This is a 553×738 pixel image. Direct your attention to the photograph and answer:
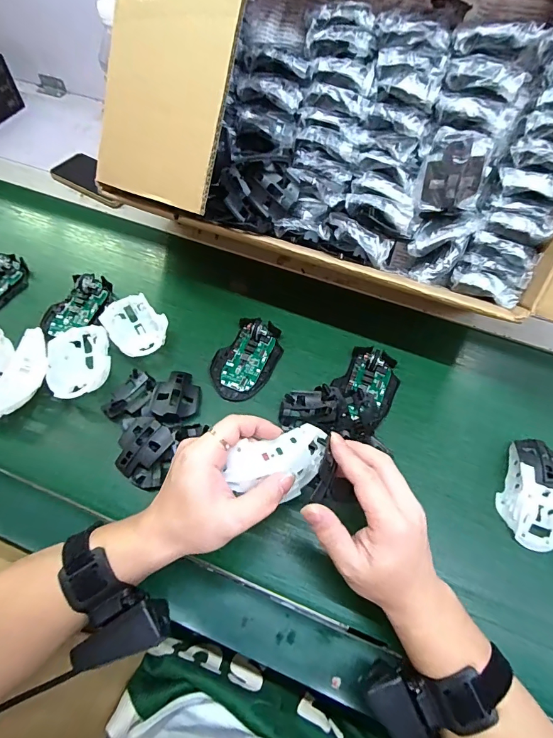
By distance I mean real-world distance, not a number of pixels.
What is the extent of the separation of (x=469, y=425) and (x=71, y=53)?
1.040m

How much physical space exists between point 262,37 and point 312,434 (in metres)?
0.448

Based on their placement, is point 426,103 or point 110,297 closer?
point 426,103

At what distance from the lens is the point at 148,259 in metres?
0.594

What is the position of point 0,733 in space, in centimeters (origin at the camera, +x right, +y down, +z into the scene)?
(-25.1, 33.0, 35.5)

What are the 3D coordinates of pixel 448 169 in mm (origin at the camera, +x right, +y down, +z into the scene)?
(167, -194, 381)

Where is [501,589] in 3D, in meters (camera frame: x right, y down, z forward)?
(0.220, 0.216, 0.384)

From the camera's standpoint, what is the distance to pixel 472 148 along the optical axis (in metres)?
0.370

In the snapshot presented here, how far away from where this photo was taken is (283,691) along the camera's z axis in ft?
1.450

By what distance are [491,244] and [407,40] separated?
0.715 ft

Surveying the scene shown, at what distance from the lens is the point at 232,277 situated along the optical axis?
67.4 cm

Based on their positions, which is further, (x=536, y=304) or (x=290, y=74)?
(x=290, y=74)

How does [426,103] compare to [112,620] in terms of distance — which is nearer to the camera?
[112,620]

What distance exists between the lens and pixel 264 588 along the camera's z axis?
0.385m

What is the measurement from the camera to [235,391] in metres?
0.478

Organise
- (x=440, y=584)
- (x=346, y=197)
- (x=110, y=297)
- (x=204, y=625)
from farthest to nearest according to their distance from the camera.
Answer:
(x=110, y=297) → (x=346, y=197) → (x=204, y=625) → (x=440, y=584)

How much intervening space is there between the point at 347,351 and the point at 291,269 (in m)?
0.164

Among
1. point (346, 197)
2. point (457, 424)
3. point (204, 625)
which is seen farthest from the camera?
point (457, 424)

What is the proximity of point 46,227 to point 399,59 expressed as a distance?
527 mm

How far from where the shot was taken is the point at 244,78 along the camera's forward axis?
0.432m

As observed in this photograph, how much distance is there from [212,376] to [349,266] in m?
0.211

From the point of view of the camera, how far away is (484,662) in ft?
0.970

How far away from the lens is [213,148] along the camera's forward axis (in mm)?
356
